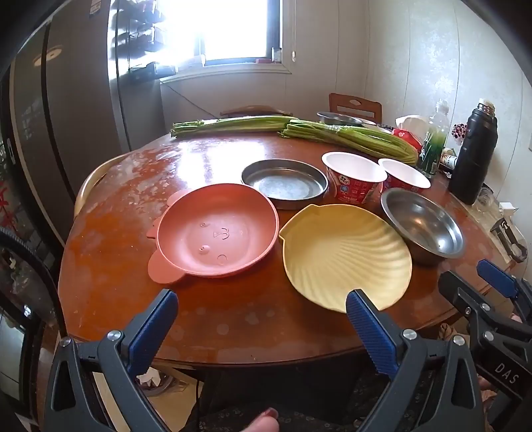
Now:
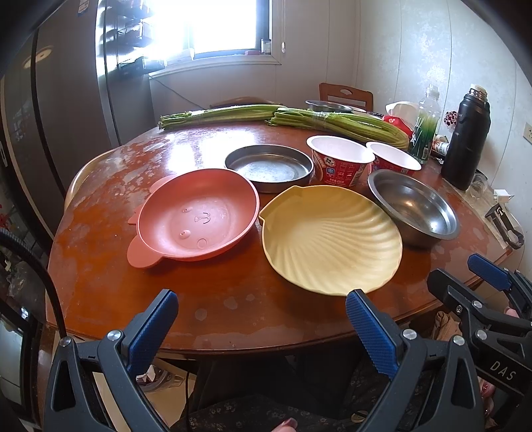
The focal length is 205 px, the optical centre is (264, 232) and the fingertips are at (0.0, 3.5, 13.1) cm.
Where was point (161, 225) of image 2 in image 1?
[180, 239]
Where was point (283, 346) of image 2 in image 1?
[302, 359]
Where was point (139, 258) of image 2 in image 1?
[161, 274]
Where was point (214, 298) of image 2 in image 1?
[236, 313]
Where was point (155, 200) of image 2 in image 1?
[172, 213]
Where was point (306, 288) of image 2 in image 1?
[324, 306]
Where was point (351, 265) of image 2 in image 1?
[364, 283]
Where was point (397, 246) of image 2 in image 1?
[407, 265]
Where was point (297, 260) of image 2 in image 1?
[315, 278]
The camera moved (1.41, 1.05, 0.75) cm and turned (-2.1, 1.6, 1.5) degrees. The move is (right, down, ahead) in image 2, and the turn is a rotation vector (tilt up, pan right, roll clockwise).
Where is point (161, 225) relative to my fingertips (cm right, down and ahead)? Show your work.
Match in image 1: (180, 239)
Lens distortion: too large to triangulate
Depth by eye ≈ 21.0 cm
Right of the camera ≈ -11.6 cm
Down from the camera ≈ -0.8 cm
From the fingertips = (right, down, depth) - fingertips = (-11.6, -0.8, 21.0) - (0.0, 3.5, 13.1) = (-11.6, -4.3, 7.9) cm
Would the fingertips close on that exact spot? no
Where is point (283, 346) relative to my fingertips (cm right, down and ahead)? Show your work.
Match in image 1: (302, 359)
Lens distortion: too large to triangulate
Depth by eye ≈ 13.4 cm
Right of the camera ≈ 1.4 cm
Down from the camera ≈ 8.4 cm
From the fingertips = (right, down, depth) - fingertips = (1.4, 8.4, 13.4) - (0.0, 3.5, 13.1) = (1.4, 4.9, 0.3) cm
Would the fingertips close on that exact spot? no
